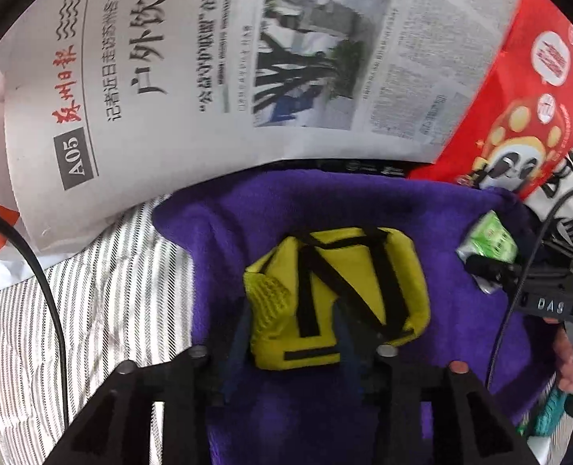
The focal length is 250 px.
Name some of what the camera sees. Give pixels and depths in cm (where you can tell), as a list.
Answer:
- tissue pack [492,239]: 17.0 cm
- purple towel [377,211]: 17.0 cm
- small yellow pouch [336,296]
- newspaper [215,74]: 9.3 cm

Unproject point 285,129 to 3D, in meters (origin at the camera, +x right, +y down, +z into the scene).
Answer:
(-0.001, -0.057, 0.128)

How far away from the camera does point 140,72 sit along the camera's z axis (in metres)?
0.072

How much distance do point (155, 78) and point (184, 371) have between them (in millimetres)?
110

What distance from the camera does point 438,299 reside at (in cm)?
15.8

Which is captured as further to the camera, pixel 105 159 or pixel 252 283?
pixel 252 283

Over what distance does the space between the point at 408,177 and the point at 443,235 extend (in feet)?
0.197

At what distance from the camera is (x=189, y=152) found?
0.102 m

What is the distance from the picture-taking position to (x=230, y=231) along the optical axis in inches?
5.21

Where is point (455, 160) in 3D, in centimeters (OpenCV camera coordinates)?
(14.7, -6.5, 17.3)

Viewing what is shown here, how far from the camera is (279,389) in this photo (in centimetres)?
11.3

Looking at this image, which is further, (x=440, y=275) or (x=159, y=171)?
(x=440, y=275)

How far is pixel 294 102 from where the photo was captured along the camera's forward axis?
4.64 inches

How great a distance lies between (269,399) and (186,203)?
0.115m

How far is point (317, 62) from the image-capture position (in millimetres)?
102

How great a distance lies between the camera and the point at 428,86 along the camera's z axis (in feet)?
0.380

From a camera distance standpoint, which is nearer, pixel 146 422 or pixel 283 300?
pixel 146 422

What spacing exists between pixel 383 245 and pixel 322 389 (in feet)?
0.300
